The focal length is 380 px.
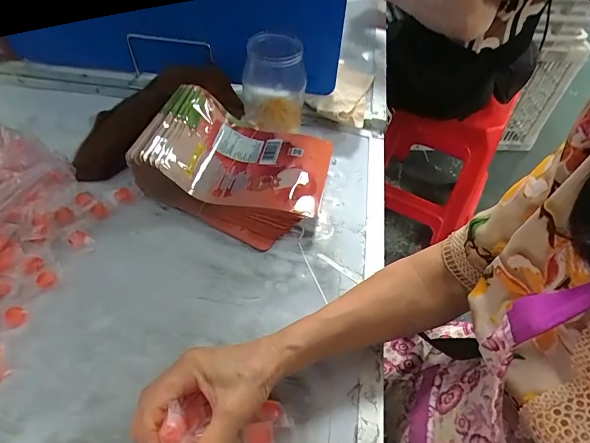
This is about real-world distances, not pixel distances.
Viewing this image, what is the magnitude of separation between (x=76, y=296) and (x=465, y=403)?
1.400ft

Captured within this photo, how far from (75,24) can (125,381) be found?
55.1cm

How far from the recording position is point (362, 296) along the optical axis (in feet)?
1.249

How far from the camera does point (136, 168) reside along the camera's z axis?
0.490 meters

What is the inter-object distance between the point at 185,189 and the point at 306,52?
28.9 centimetres

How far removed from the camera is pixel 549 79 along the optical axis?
4.680 ft

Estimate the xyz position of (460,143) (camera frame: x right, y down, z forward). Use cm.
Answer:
(55.8, -26.2, 129.3)

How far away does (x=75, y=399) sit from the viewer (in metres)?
0.373

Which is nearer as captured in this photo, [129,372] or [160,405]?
[160,405]

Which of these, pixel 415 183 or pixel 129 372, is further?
pixel 415 183

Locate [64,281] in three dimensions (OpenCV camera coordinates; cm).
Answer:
(-27.2, 7.1, 45.1)

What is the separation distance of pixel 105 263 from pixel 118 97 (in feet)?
1.074

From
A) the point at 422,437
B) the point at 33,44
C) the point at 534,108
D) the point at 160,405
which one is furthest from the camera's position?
the point at 534,108

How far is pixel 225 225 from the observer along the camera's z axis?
50.6cm

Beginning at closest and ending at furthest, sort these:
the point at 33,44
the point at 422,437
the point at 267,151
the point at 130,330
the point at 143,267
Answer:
the point at 422,437 → the point at 130,330 → the point at 143,267 → the point at 267,151 → the point at 33,44

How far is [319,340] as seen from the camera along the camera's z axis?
0.354m

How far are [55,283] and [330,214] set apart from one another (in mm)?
350

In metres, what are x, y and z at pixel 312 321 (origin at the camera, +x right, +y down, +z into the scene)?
(0.017, 0.095, 0.365)

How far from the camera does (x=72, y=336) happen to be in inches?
16.32

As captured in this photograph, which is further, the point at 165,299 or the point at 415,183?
the point at 415,183

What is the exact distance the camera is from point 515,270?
0.918 ft

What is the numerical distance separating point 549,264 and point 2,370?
0.489 meters

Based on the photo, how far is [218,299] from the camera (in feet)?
1.481
